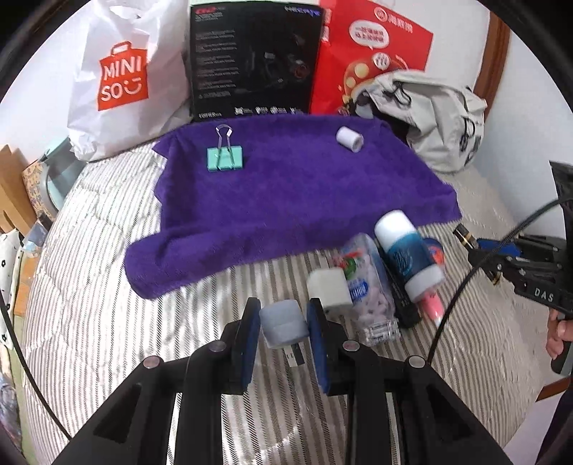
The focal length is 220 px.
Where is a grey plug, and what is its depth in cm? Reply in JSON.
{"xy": [284, 324], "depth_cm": 9.9}
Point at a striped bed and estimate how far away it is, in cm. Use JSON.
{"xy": [107, 286], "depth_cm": 15.4}
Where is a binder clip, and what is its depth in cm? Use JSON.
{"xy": [225, 158], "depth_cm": 23.9}
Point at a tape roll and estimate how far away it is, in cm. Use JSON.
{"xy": [349, 138], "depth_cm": 28.1}
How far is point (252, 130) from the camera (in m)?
0.278
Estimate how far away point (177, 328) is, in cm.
14.5
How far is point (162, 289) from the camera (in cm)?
15.0
